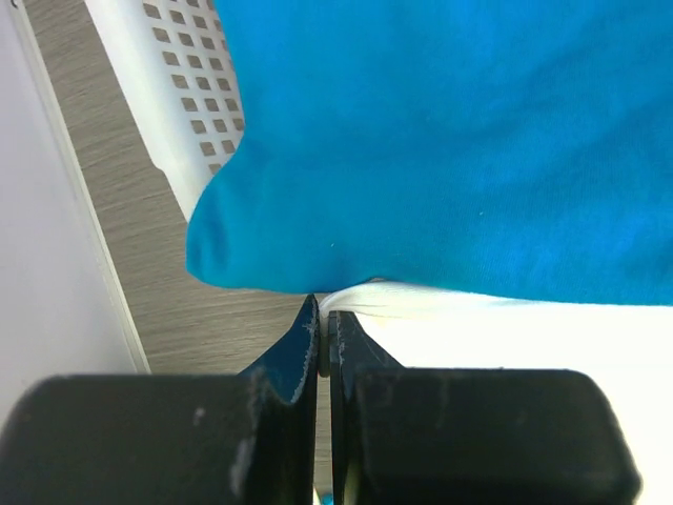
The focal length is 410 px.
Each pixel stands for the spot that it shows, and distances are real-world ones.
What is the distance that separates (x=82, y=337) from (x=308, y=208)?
0.285 metres

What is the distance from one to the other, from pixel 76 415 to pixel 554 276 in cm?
12.4

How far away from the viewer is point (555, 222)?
0.124 metres

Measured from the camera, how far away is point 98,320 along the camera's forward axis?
34.4 centimetres

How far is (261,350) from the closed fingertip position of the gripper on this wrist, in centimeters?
17.7

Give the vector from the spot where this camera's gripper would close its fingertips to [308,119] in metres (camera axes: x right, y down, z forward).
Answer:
(-0.008, -0.073, 0.019)

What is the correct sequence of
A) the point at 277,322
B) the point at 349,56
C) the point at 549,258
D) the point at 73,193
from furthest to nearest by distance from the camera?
the point at 73,193
the point at 277,322
the point at 349,56
the point at 549,258

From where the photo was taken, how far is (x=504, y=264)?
12.5cm

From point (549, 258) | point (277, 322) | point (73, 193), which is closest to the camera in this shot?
point (549, 258)

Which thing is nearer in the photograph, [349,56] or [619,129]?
[619,129]

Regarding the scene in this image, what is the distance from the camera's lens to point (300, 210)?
0.494ft

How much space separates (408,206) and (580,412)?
110mm

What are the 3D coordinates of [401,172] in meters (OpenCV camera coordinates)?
(0.022, -0.029, 0.145)

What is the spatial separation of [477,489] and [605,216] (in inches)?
4.66

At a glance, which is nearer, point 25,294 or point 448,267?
point 448,267

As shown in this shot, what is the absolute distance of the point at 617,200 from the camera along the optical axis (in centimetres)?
12.2

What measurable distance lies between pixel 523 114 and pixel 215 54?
14.1 centimetres

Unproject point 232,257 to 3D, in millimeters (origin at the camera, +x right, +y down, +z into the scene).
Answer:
(-39, 1, 154)

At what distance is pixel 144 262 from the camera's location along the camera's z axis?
0.317 m

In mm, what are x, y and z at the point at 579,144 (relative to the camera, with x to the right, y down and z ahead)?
(78, -35, 132)

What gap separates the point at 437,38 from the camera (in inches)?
5.78

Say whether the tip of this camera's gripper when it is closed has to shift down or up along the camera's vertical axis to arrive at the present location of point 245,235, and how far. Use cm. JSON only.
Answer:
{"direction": "up", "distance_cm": 2.6}

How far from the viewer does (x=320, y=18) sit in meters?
0.158

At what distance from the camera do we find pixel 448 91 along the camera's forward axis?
15.1 cm

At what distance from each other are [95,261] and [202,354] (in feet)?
0.386

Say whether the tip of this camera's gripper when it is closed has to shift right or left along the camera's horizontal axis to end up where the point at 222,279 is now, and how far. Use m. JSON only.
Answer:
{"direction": "left", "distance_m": 0.040}

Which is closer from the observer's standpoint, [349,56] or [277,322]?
[349,56]
